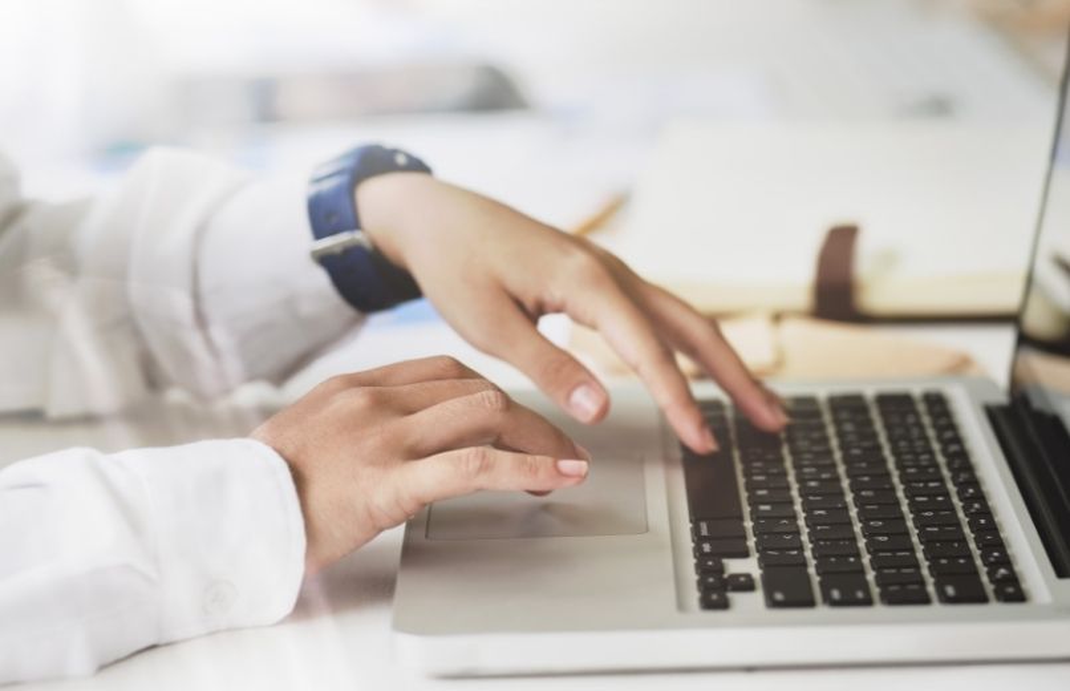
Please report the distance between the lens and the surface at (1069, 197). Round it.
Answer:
Approximately 80 centimetres.
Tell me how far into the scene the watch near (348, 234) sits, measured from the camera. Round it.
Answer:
Approximately 77 centimetres.
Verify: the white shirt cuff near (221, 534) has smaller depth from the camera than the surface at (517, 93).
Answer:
Yes.
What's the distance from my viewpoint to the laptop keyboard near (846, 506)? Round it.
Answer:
Approximately 70 centimetres.
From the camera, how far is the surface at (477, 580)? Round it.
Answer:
Approximately 67 centimetres.
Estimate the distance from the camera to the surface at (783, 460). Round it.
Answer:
Approximately 74 centimetres.
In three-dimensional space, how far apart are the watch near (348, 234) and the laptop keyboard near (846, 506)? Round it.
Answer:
Approximately 23 centimetres.
